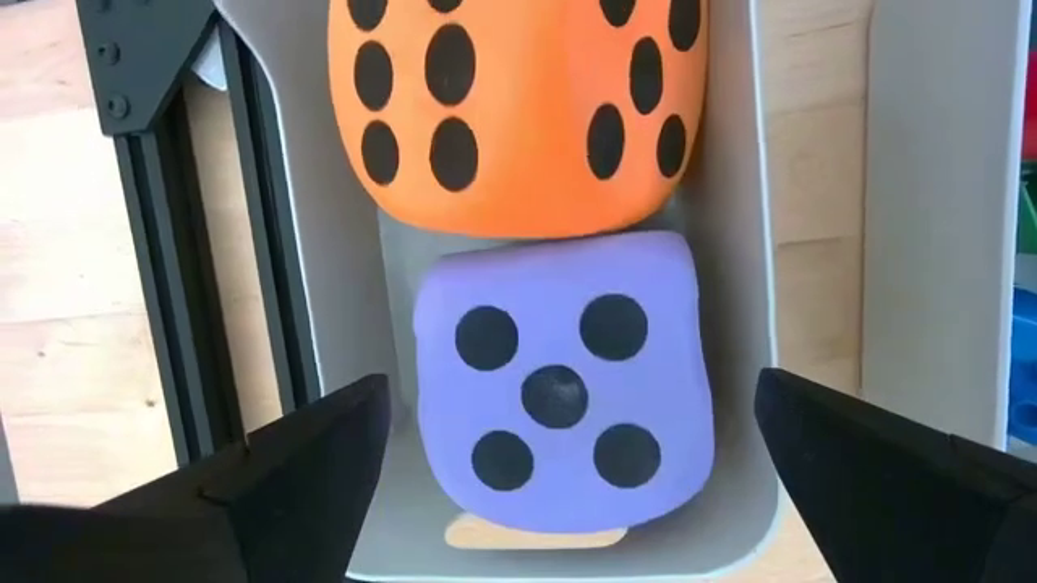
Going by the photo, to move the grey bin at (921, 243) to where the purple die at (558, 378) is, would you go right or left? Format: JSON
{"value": "left"}

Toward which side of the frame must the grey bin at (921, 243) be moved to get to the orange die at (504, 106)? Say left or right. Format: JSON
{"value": "left"}

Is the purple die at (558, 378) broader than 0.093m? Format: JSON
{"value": false}

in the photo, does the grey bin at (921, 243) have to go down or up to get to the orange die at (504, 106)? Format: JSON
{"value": "up"}

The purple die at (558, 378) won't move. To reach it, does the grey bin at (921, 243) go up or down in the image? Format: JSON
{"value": "down"}

